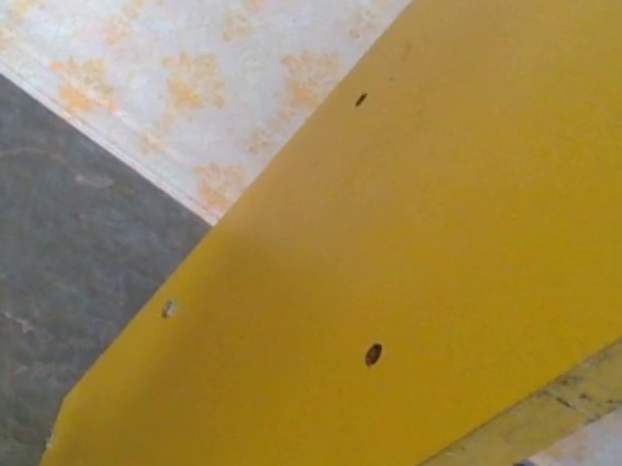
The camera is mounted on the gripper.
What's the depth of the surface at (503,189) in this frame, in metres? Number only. 0.156
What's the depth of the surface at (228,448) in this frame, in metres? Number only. 0.197
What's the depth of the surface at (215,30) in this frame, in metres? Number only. 0.557
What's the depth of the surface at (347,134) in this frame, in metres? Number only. 0.255
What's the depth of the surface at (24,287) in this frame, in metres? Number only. 0.456
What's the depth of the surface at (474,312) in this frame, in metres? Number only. 0.141
